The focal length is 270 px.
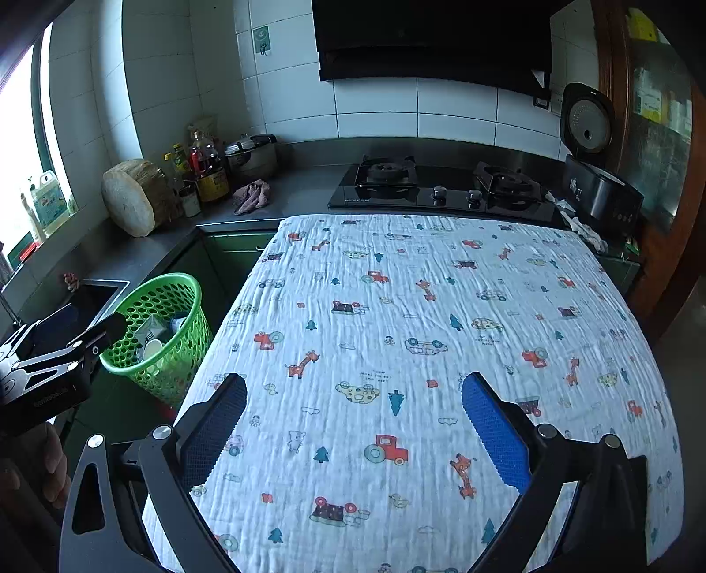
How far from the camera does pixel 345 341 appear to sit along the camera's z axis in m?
0.363

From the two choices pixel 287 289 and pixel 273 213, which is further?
pixel 273 213

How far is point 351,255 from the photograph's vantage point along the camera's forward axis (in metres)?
0.510

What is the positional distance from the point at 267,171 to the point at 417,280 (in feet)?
2.738

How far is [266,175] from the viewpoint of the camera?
0.965 meters

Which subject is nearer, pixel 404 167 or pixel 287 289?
pixel 287 289

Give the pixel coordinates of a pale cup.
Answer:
[153,348]

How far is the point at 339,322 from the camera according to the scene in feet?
1.279

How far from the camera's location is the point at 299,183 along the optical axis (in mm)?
908

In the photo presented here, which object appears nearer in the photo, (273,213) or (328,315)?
(328,315)

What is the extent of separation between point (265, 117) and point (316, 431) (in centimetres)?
119.7

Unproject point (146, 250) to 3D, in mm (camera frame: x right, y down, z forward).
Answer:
(-667, -162, 685)

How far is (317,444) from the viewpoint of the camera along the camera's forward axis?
0.862ft

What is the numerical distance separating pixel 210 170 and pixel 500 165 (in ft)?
3.714

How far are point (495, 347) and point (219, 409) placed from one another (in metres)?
0.347

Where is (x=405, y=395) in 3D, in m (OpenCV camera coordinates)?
(0.062, 0.110, 0.298)

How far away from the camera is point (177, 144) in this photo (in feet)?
2.484

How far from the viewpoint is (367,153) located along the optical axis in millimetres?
997
